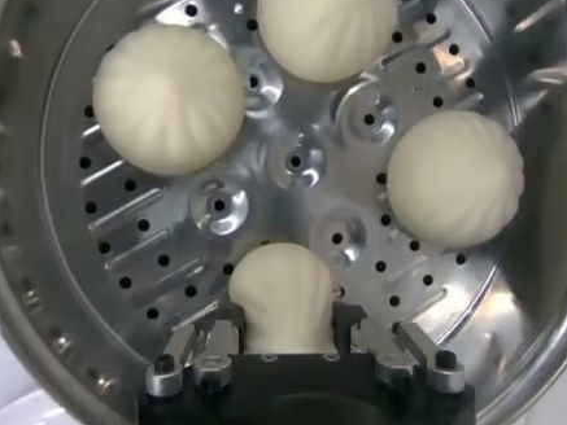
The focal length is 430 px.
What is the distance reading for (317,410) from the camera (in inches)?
5.15

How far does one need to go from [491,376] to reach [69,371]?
0.644 ft

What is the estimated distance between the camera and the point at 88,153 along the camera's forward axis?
0.238 m

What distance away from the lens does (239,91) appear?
0.745 ft

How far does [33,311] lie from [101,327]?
57 millimetres

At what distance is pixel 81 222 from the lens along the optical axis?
0.237m

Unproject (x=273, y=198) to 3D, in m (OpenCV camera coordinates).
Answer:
(-0.006, -0.008, 0.252)

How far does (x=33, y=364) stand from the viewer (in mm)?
167

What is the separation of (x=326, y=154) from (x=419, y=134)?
0.053m

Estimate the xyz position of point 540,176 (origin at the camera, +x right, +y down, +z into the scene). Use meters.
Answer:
(0.138, -0.019, 0.232)

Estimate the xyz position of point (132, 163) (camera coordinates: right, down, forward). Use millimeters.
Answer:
(-81, -26, 226)

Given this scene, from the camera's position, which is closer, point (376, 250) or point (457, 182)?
point (457, 182)

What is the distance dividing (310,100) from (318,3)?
2.26 inches

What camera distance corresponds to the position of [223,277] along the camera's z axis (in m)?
0.251

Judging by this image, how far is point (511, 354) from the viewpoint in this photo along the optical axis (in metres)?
0.213

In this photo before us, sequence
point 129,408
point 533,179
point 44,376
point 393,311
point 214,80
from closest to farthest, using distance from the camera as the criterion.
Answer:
point 44,376 → point 129,408 → point 214,80 → point 533,179 → point 393,311

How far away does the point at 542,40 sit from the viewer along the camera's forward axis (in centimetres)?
22.2

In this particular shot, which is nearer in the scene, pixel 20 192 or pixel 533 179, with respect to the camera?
pixel 20 192

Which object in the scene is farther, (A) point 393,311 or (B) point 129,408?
(A) point 393,311

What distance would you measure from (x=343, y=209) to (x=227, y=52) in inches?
4.48

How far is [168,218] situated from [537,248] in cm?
20.3

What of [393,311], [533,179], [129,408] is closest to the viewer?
[129,408]

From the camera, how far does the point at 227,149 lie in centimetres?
24.7
